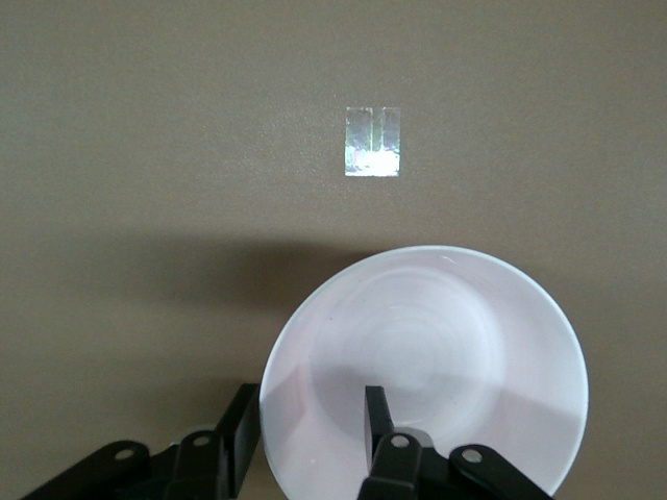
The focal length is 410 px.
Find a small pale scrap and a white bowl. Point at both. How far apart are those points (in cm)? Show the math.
Small pale scrap: pixel (373, 127), depth: about 17.7 cm
White bowl: pixel (473, 353), depth: about 17.7 cm
Offset in the image plane: about 10.9 cm
Depth offset = 17.7 - 17.7 = 0.0 cm
Distance = sqrt(offset in the image plane^2 + depth offset^2) = sqrt(10.9^2 + 0.0^2) = 10.9 cm
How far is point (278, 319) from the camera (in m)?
0.18
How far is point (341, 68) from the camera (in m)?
0.17
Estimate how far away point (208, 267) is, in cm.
18.1
